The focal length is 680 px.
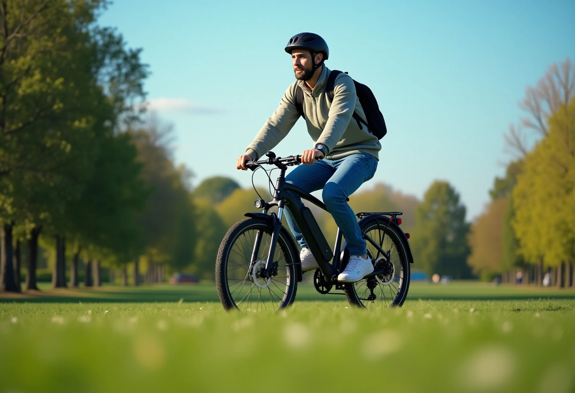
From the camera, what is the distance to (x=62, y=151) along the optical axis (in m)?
23.6

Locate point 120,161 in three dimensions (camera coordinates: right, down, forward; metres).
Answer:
(-7.98, -1.66, 32.41)

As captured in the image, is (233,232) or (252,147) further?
(252,147)

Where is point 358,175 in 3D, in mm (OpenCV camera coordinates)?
(687, -205, 6578)

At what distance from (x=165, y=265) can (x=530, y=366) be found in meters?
70.9

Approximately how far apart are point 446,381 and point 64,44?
86.0ft

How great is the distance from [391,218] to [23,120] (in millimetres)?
19045

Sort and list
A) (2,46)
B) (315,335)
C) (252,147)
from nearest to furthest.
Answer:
1. (315,335)
2. (252,147)
3. (2,46)

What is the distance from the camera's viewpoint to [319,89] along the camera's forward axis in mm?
6758

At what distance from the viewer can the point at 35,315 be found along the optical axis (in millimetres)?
6750

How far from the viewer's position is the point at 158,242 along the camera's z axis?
48938mm

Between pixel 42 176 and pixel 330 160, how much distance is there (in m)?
19.0

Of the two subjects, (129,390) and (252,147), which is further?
(252,147)

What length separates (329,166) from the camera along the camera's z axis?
6.90 metres

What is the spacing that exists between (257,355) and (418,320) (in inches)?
77.9

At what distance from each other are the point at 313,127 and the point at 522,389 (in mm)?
4990

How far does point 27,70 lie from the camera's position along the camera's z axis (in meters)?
24.0

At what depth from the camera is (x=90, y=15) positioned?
27.4 meters

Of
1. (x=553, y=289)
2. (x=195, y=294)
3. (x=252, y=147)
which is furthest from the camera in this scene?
(x=553, y=289)

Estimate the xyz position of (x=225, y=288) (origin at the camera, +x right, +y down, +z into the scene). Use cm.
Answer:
(-53, 78, 576)

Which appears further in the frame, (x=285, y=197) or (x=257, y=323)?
(x=285, y=197)

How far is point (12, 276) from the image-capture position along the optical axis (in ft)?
88.2

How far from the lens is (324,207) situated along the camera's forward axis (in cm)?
662
